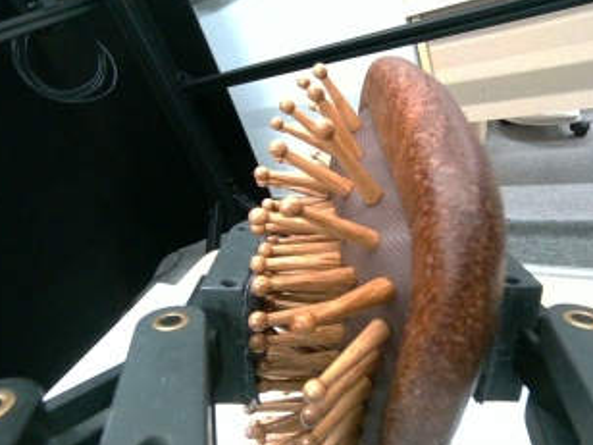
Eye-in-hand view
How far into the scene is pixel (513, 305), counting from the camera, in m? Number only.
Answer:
0.08
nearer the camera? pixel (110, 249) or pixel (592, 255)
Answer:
pixel (592, 255)
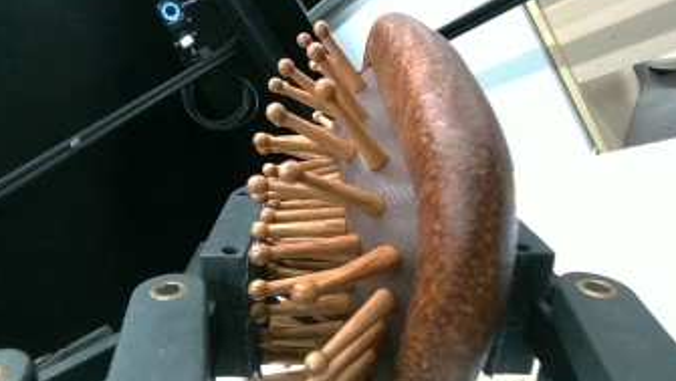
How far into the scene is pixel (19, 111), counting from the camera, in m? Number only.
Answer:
1.12
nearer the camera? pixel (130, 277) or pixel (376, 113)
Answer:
pixel (376, 113)
